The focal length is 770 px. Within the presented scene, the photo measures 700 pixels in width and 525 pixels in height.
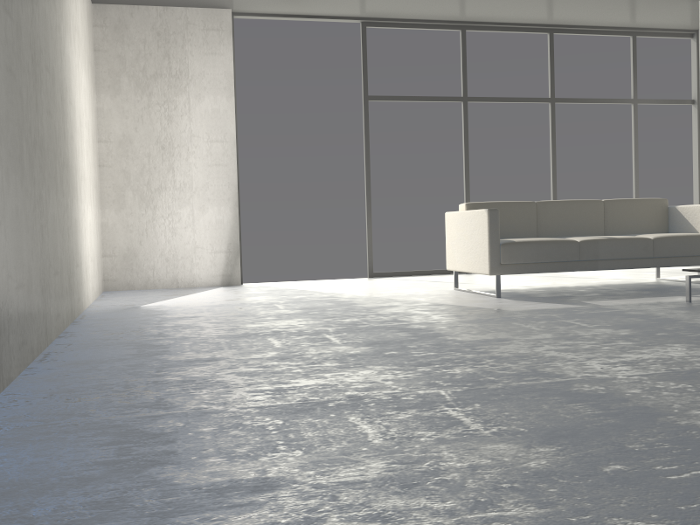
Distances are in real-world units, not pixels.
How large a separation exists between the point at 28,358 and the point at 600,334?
2342 mm

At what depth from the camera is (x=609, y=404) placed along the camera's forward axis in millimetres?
2064

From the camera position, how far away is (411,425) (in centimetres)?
190

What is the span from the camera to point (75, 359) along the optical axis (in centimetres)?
309

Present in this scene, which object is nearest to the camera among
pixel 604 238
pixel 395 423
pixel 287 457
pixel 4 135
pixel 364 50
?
pixel 287 457

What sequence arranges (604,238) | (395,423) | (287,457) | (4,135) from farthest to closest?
1. (604,238)
2. (4,135)
3. (395,423)
4. (287,457)

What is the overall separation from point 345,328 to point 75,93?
2.60 meters

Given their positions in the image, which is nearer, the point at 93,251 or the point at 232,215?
the point at 93,251

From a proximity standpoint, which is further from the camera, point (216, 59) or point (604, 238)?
point (216, 59)

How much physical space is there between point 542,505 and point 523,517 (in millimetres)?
68

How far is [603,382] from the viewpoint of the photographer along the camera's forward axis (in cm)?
235

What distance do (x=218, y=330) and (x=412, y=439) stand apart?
7.32ft

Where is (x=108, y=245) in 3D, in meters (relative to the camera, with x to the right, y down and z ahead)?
(-2.11, -0.15, 6.79)

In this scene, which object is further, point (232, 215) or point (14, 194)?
point (232, 215)

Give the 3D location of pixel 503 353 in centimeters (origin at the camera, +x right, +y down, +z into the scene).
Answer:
(58, 34, 292)

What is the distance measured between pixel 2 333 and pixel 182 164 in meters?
4.56

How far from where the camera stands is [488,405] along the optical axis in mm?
2086

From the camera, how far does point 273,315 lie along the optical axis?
4.46m

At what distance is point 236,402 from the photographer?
2.22m

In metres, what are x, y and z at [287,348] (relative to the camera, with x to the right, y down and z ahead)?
(-0.26, 0.35, 3.22)

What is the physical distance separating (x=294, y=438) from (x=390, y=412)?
1.07ft

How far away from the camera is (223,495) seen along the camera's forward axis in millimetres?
1439

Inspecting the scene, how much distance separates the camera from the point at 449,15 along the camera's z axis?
7384mm
